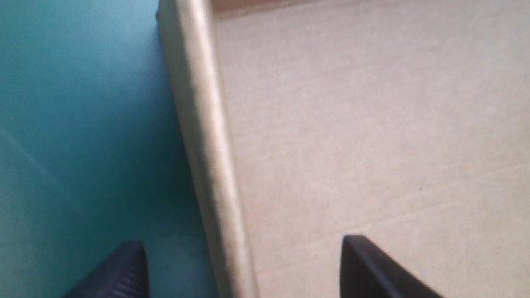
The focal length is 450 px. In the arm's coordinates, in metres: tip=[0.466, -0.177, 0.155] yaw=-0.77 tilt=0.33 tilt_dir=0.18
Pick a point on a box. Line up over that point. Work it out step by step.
Box: pixel (355, 91)
Spot straight below the gripper: (245, 270)
Offset right in the picture ≈ 0.064 m
Offset up in the picture ≈ 0.049 m
Picture right, in the arm's axes = (cos(yaw), sin(yaw)) = (cos(-0.77), sin(-0.77)) = (0.718, -0.696)
Picture up, in the arm's axes = (-sin(yaw), cos(yaw)) = (0.696, 0.718)
Move = offset right * picture right + offset up * picture up = 0.064 * (0.718, -0.696) + 0.049 * (0.696, 0.718) = (0.080, -0.009) m
Goal = tip + move = (0.466, -0.177) + (0.080, -0.009) = (0.546, -0.186) m
Distance to move = sqrt(0.080^2 + (-0.009)^2) = 0.081 m
Already lined up (within 0.02 m)? 0.081 >= 0.02, so no
